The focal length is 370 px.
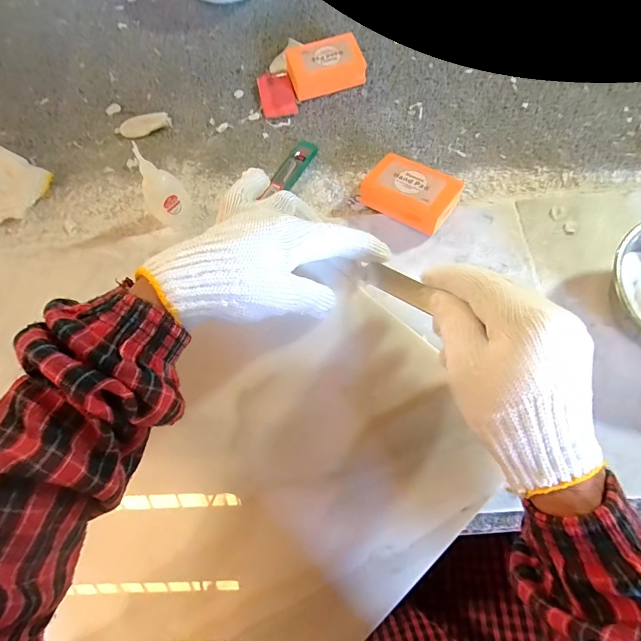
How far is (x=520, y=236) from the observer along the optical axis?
398 mm

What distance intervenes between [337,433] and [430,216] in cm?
23.6

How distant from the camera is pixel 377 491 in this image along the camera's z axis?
1.007 feet

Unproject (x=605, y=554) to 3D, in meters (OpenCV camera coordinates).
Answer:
(0.137, 0.113, 0.179)

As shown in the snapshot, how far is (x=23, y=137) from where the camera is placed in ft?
1.607

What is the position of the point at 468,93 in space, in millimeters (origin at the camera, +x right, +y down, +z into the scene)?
(192, -292, 480)

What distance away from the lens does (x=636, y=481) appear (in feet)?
1.047

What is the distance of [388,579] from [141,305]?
29.7cm

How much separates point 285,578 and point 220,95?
56.3 cm

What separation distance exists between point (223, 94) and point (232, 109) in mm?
28

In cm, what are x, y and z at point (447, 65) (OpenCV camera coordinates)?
(16.9, -34.1, 49.7)

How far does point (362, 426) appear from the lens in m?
0.303

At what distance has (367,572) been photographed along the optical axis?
312mm

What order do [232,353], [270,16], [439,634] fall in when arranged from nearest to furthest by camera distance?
1. [232,353]
2. [439,634]
3. [270,16]

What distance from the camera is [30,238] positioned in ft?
1.434

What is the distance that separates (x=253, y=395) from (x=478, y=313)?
0.183 meters

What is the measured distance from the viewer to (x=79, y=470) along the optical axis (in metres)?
0.175

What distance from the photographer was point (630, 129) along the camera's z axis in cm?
44.9

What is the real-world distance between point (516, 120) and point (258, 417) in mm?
468

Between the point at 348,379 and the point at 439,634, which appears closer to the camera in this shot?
the point at 348,379

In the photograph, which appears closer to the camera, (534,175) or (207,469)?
(207,469)

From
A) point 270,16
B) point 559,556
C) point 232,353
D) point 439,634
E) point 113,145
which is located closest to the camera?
point 559,556
